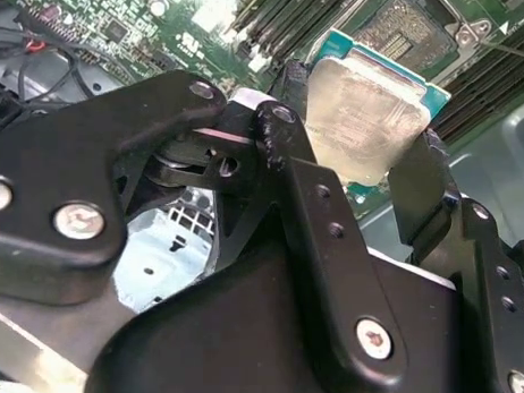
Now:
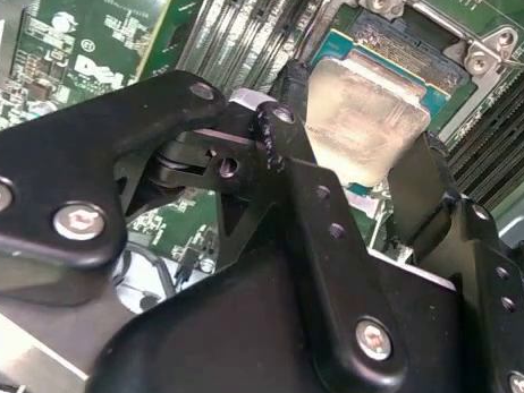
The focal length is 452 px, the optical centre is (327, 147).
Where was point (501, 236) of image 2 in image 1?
[451, 166]
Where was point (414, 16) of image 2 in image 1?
out of view
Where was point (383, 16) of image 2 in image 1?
out of view
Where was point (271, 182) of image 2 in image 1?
on the gripper
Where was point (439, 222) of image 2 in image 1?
on the gripper
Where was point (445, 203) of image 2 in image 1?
on the gripper
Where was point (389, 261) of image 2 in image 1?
on the gripper
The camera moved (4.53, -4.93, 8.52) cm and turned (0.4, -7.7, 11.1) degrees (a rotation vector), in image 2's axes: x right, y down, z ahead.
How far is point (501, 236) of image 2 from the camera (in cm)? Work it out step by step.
Match in image 1: (451, 166)
Lens distortion: small
Corrected for the turn = (451, 166) rotated by (-0.4, 7.7, -11.1) degrees = (521, 139)
Shift in y = 139 - 236 = -97 px
Pixels from centre = 139 - 147 = -8 px
Depth = (focal length * move down - pixels from centre * move ahead) / shift = (452 * (-4.93) - (-8) * 8.52) / (-97) = (-2228.36 - (-68.16)) / (-97) = -2160.2 / (-97) = 22.3 cm
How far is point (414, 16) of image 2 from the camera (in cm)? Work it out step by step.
Match in image 1: out of view, so can't triangulate
Estimated depth ≈ 16.6 cm
